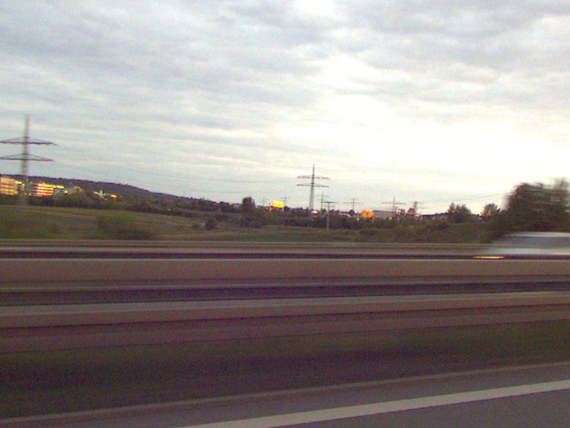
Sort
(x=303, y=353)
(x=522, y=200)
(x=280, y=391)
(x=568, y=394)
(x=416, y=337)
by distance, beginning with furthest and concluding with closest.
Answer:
1. (x=522, y=200)
2. (x=416, y=337)
3. (x=303, y=353)
4. (x=568, y=394)
5. (x=280, y=391)

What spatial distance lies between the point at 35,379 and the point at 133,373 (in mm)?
874

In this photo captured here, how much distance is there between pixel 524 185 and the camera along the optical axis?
7140 centimetres

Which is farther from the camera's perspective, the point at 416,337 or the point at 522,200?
the point at 522,200

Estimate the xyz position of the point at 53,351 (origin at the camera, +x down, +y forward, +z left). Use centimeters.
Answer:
(109, 605, 191)

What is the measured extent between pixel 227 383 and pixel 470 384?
101 inches

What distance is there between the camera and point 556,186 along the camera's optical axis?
73616 mm

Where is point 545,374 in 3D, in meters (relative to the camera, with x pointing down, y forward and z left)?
(1.75, 8.42, -2.95)

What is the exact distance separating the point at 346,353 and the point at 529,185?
221 ft

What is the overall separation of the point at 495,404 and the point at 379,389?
3.62ft

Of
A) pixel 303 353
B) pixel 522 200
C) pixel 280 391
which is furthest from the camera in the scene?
pixel 522 200

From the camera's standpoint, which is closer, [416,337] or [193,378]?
[193,378]

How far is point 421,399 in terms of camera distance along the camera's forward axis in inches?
270

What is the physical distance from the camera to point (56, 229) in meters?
45.5

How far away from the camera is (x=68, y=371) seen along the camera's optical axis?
6.73 m

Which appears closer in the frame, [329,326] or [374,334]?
[329,326]

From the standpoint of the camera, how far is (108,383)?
6579 millimetres

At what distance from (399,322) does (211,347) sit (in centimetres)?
206

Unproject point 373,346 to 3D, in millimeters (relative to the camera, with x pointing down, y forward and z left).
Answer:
(1458, 8490, -1010)

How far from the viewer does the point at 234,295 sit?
416 inches

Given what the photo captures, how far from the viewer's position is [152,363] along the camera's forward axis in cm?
680

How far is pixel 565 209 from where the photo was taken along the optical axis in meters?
72.9

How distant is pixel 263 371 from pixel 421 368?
184 cm
